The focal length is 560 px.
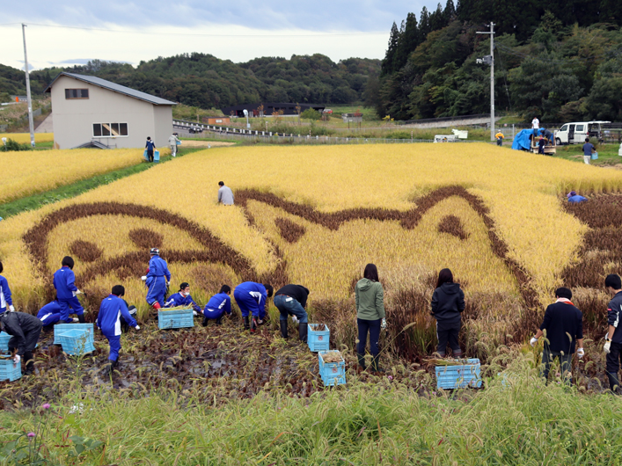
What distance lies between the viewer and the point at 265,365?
775cm

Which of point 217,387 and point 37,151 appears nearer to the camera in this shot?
point 217,387

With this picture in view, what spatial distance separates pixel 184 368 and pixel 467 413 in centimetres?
440

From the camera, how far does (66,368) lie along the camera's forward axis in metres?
8.05

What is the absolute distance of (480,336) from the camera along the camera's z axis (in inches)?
296

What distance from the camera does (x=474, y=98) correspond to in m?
67.4

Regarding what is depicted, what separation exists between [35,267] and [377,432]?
344 inches

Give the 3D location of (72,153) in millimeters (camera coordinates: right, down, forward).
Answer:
(-13127, -4440, 32747)

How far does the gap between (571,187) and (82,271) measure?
1500 centimetres

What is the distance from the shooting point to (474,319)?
8.06 metres

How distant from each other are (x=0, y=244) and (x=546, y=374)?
11715mm

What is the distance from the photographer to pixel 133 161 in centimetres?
3028

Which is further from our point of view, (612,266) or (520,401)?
(612,266)

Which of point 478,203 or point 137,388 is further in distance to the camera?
point 478,203

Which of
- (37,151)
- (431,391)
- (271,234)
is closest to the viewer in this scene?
(431,391)

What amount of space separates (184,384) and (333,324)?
2.40 m

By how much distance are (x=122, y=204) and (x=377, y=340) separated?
10448mm

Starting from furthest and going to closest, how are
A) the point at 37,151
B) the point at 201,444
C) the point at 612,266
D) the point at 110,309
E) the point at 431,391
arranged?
the point at 37,151 → the point at 612,266 → the point at 110,309 → the point at 431,391 → the point at 201,444

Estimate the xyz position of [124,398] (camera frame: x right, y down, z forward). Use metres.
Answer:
(-1.89, 1.70, 6.00)

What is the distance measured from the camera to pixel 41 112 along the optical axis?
7597 centimetres

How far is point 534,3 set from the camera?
7438cm

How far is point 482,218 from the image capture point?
14.3 m

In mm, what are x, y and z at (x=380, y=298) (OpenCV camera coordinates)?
(924, 865, 7315)
